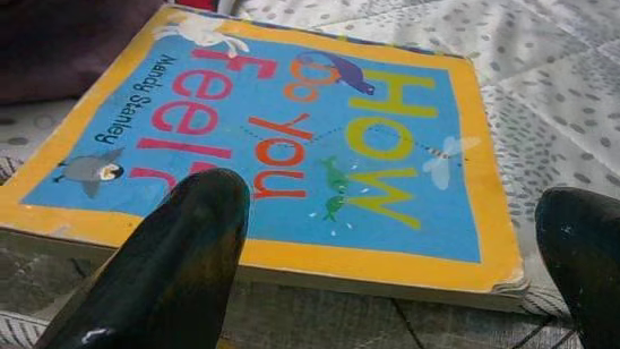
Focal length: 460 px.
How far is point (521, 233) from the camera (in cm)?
20.0
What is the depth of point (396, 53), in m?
0.28
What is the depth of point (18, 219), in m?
0.15
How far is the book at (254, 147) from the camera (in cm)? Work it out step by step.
Real size ≈ 18.8 cm
Opposite edges: (62, 123), (499, 178)
Size in pixels = √((499 − 62)² + (178 − 123)²) = 440 px
Distance = focal length × real size ÷ size in pixels = 460 × 18.8 ÷ 440 = 19.7 cm
